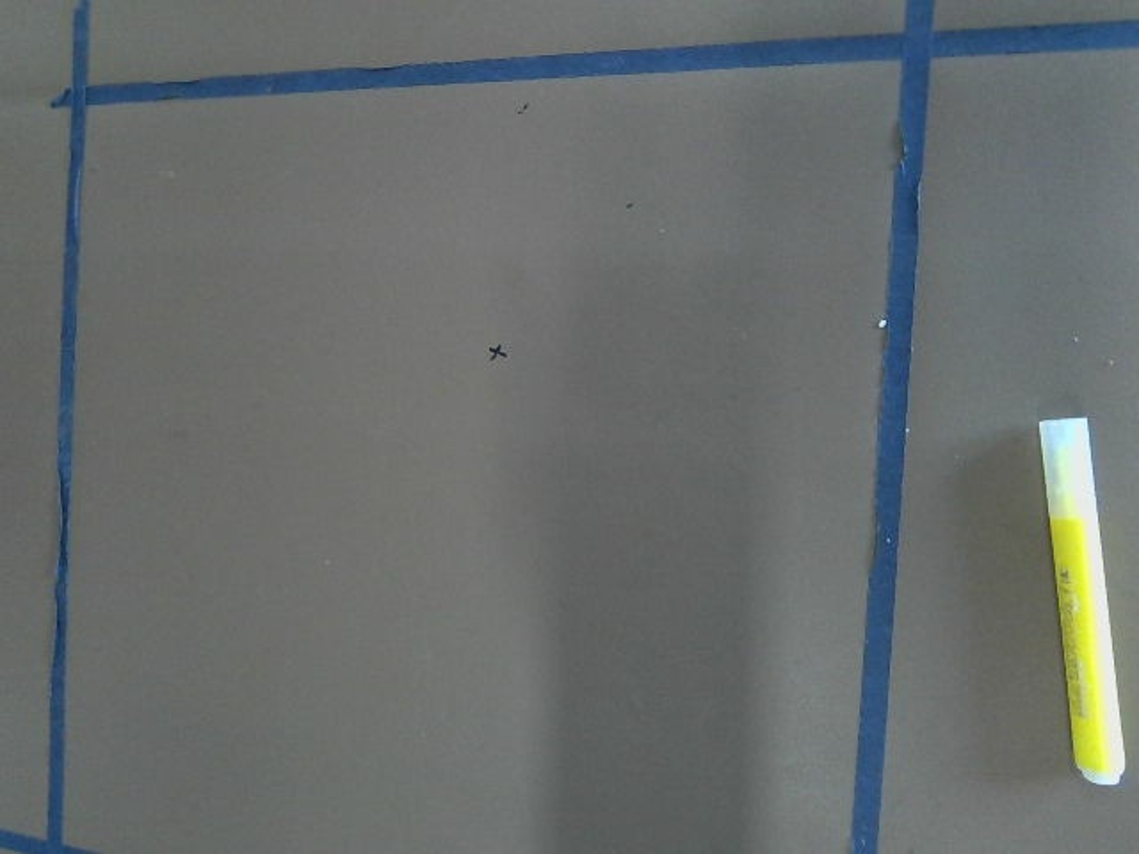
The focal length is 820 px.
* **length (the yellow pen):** 13.2cm.
